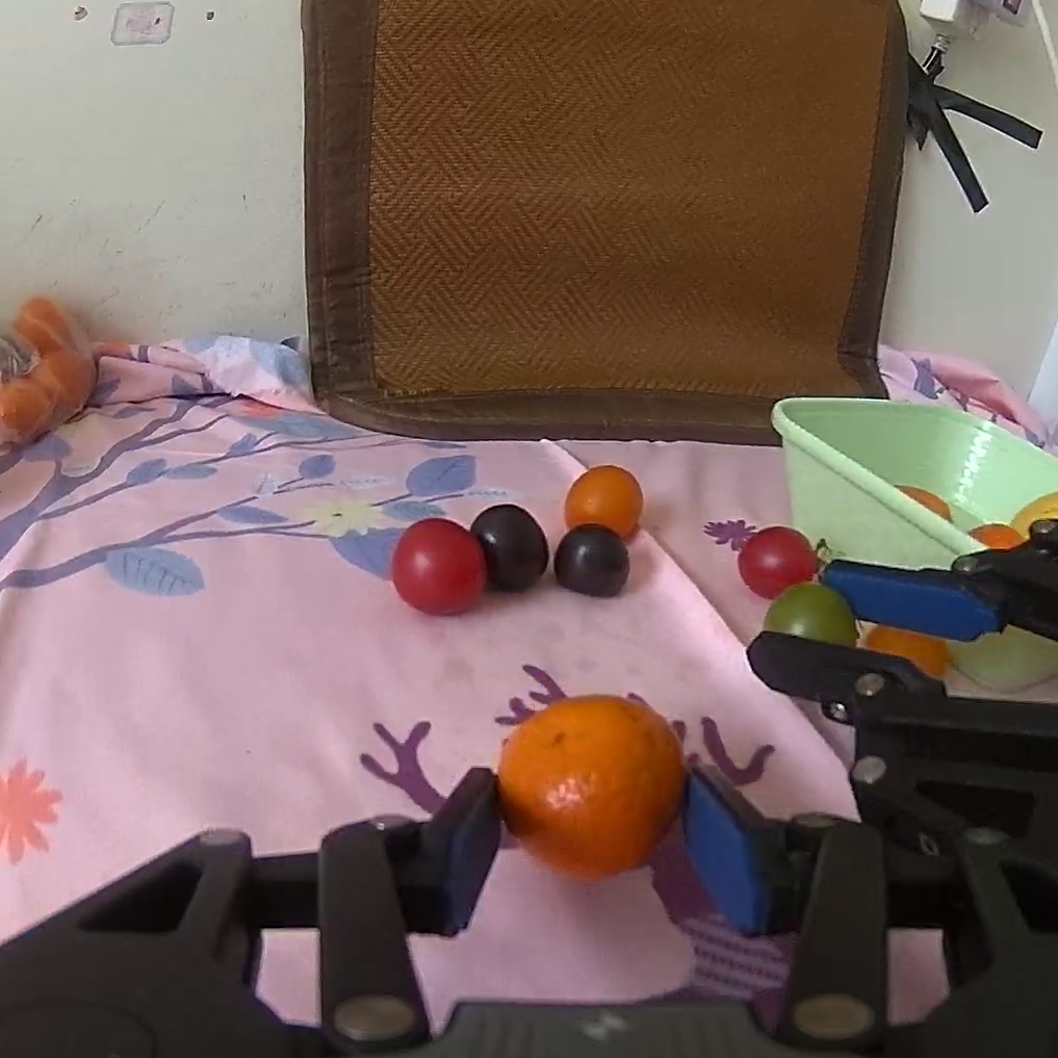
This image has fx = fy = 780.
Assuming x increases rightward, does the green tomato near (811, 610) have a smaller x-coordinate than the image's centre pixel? no
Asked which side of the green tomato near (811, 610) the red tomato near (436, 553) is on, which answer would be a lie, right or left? right
